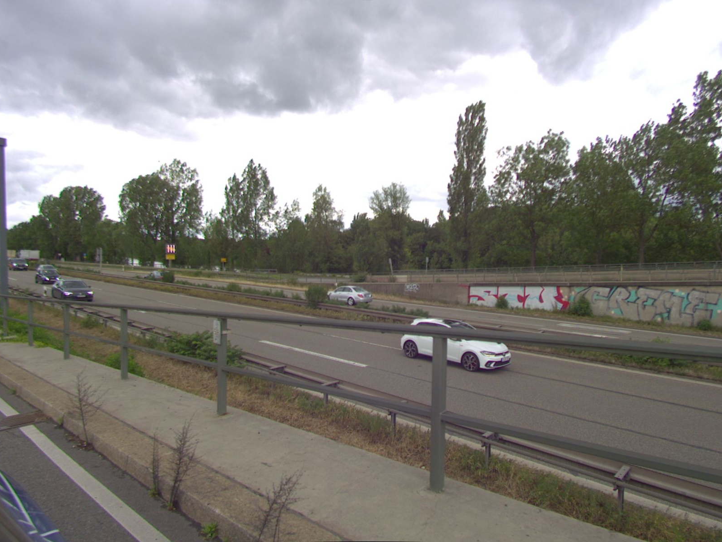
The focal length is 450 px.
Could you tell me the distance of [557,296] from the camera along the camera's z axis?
107 feet

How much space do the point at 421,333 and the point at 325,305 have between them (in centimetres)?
1222

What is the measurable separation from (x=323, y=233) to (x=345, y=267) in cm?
742

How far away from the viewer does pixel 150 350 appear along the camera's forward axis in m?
16.0

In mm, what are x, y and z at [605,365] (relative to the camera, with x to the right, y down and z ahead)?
(9043, 3377, 16474)

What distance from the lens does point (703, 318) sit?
87.5ft

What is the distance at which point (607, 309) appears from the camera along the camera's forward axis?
30.2 metres

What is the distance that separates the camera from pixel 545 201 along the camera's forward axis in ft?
152

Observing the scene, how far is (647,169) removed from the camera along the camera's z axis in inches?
1537

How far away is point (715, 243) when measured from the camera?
38716 mm

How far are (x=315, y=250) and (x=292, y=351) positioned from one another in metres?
55.9

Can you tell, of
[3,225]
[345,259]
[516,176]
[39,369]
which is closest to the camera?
[39,369]

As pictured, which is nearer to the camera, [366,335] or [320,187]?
[366,335]

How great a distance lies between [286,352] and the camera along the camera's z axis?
17.6 metres

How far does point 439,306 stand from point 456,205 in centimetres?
2021

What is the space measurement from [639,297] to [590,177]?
14505mm

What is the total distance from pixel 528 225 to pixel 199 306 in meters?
29.6

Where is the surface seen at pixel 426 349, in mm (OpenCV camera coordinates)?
(2371, 2746, 16176)

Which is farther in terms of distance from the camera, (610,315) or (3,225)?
(610,315)

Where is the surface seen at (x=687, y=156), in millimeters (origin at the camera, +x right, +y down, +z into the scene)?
(22680, -7675, 30756)

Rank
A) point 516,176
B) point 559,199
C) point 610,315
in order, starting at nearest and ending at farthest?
point 610,315 < point 559,199 < point 516,176

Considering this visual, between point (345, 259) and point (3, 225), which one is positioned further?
point (345, 259)

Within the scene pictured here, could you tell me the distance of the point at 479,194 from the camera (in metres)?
51.6
